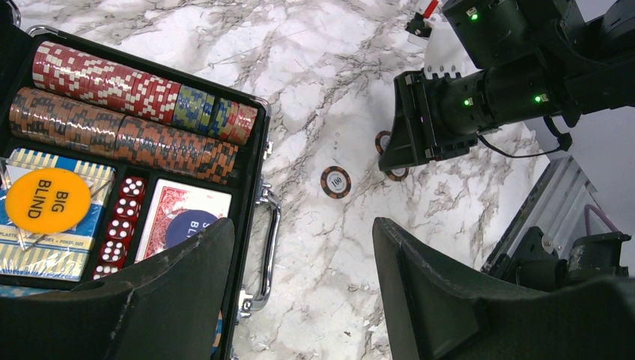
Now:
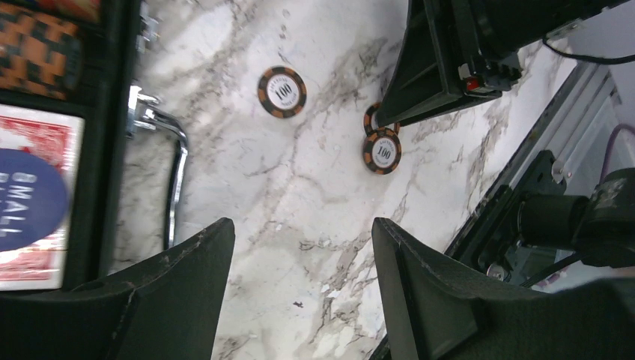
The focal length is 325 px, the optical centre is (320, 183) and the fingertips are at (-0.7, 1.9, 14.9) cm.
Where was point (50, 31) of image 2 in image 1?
[229, 150]
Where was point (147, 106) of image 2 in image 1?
[265, 189]
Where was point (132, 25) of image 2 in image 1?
[261, 145]
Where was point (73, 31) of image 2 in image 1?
[237, 149]
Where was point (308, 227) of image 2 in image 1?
[354, 274]
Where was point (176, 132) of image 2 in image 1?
[275, 204]
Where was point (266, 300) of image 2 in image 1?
[325, 326]
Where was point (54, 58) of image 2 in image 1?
[229, 163]
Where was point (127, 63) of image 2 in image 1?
[258, 165]
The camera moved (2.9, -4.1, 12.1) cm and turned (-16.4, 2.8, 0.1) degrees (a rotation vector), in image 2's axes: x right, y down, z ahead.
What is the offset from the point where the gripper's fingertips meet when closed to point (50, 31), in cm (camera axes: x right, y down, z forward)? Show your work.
Match in image 1: (229, 150)
Lens distortion: small
Corrected for the turn = (229, 150) rotated by (16.4, -2.8, -0.1) degrees = (204, 49)
Shift in x = 204 - 50 = 154 px
Pixels from centre = 204 - 320 = -116 px
Depth = (focal length * move right - pixels from centre * move ahead) / shift = (325 * 2.9 - (-116) * 12.1) / 154 = (942.5 - (-1403.6)) / 154 = 2346.1 / 154 = 15.2 cm
Right of the camera ≈ -12.8 cm
Down from the camera ≈ -7.2 cm
Offset = (right, down, depth) - fingertips = (-12.8, -7.2, 15.2) - (-0.7, 1.9, 14.9) = (-12.1, -9.1, 0.3) cm
Between the fingers? no
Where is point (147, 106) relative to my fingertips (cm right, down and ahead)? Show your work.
Match in image 1: (265, 189)
Lens distortion: small
Corrected for the turn = (265, 189) rotated by (16.4, -2.8, -0.1) degrees = (246, 94)
Shift in x = 246 - 147 = 99 px
Pixels from centre = 246 - 320 = -74 px
Depth = (focal length * move right - pixels from centre * move ahead) / shift = (325 * 2.9 - (-74) * 12.1) / 99 = (942.5 - (-895.4)) / 99 = 1837.9 / 99 = 18.6 cm
Right of the camera = (x - centre x) * depth / focal length = (147 - 320) * 18.6 / 325 = -9.9 cm
Down from the camera = (y - centre y) * depth / focal length = (106 - 183) * 18.6 / 325 = -4.4 cm
Offset = (right, down, depth) - fingertips = (-9.9, -4.4, 18.6) - (-0.7, 1.9, 14.9) = (-9.2, -6.3, 3.7) cm
Between the fingers? no
